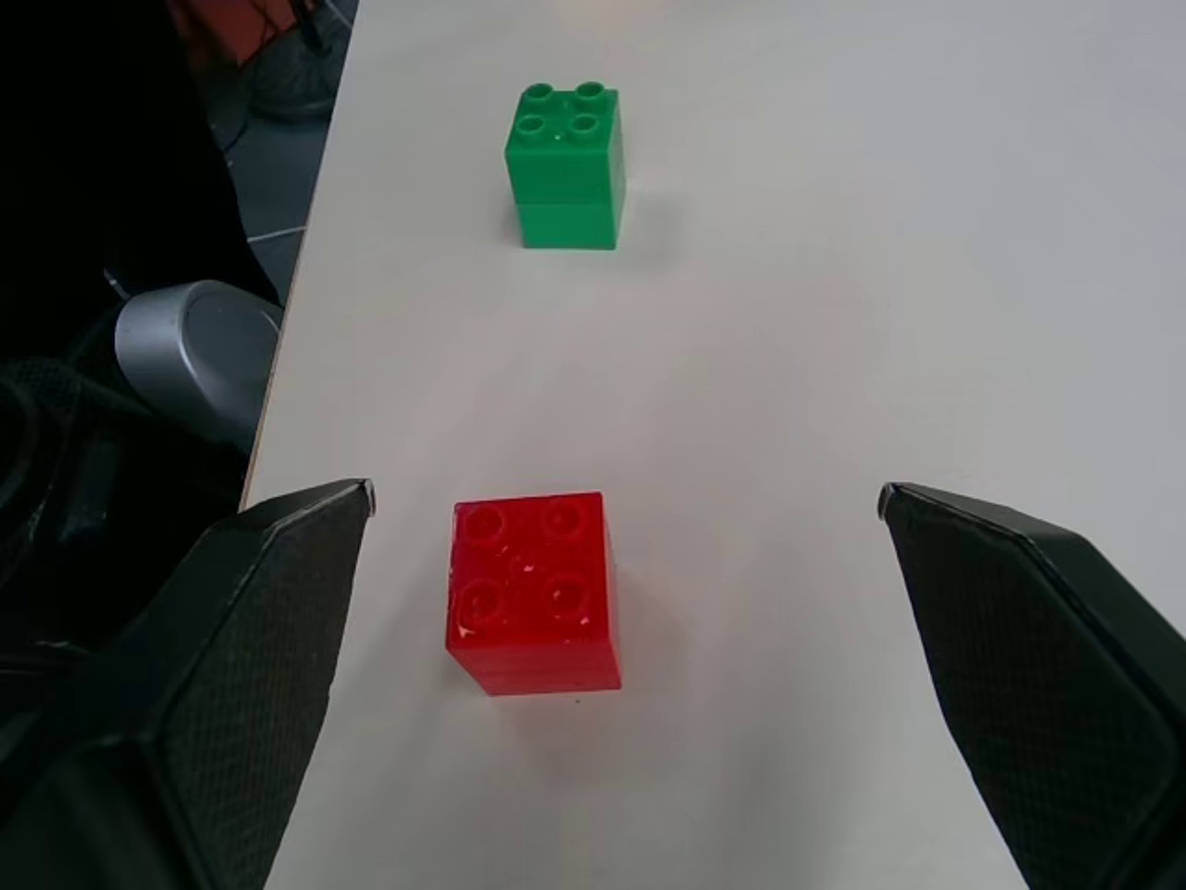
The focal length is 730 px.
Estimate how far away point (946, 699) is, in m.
0.085
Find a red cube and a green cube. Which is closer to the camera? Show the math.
Red cube: pixel (530, 588), depth ≈ 13.6 cm
Green cube: pixel (566, 162), depth ≈ 21.0 cm
Comparison: 13.6 < 21.0
Answer: red cube
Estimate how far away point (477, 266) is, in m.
0.242
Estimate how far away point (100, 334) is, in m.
0.381
